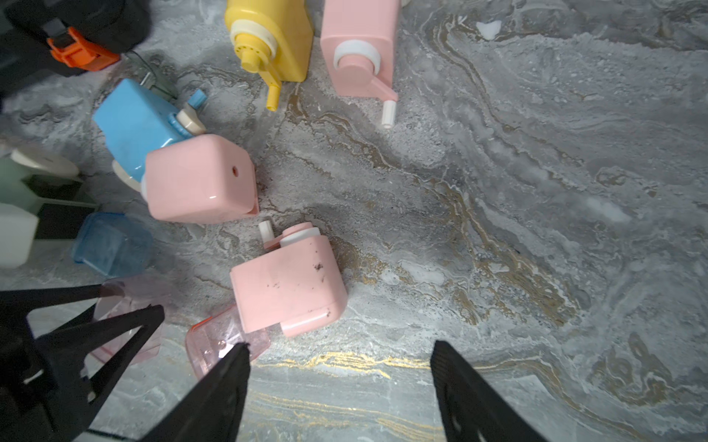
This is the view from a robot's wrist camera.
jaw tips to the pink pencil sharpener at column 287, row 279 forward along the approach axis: 0.084 metres
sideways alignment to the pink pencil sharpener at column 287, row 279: Left: 0.043 metres
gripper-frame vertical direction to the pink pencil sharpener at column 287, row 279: Down
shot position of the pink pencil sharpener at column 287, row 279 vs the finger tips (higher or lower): Higher
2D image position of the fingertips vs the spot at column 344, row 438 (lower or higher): Higher
